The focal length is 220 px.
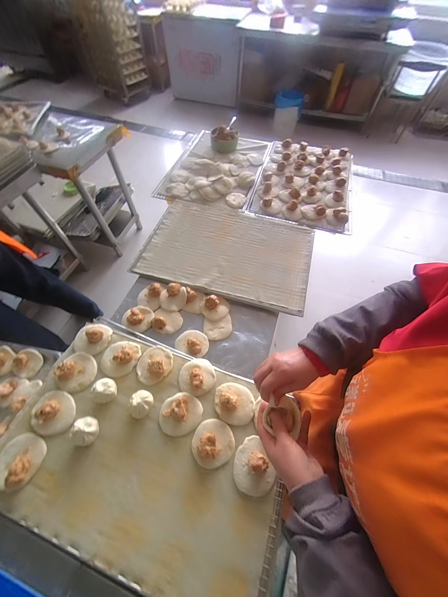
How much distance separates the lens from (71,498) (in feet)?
1.444

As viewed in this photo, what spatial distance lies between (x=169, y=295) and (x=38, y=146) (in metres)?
1.198

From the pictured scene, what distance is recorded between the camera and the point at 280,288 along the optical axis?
0.737 metres

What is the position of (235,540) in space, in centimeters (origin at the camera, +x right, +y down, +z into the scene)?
(2.3, 46.1, 42.3)

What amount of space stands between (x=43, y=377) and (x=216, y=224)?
0.801 m

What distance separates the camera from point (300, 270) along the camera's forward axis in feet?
2.546

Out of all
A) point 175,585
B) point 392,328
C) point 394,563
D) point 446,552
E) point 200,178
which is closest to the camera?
point 446,552

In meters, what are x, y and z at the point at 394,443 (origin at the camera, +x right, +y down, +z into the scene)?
(0.156, 0.133, 0.203)

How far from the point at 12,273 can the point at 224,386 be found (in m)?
0.966

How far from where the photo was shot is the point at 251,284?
0.741 m

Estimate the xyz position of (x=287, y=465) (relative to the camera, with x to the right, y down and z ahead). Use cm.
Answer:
(9.3, 24.3, 32.3)

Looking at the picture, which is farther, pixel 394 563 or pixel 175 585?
pixel 175 585

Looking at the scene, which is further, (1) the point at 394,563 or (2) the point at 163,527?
(2) the point at 163,527

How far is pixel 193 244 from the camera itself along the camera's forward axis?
84.7cm

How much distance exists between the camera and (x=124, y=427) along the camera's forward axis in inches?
20.17

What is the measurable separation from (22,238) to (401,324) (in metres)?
2.183

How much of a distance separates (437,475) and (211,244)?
0.779 m

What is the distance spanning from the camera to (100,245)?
164.2 centimetres

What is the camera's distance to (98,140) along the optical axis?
4.060ft

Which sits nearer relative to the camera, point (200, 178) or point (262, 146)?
point (200, 178)

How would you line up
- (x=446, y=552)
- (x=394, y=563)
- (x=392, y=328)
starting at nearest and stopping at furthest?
(x=446, y=552), (x=394, y=563), (x=392, y=328)

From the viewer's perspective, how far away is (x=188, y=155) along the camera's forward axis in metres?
1.142

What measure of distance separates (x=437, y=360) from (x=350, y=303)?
1.685 m
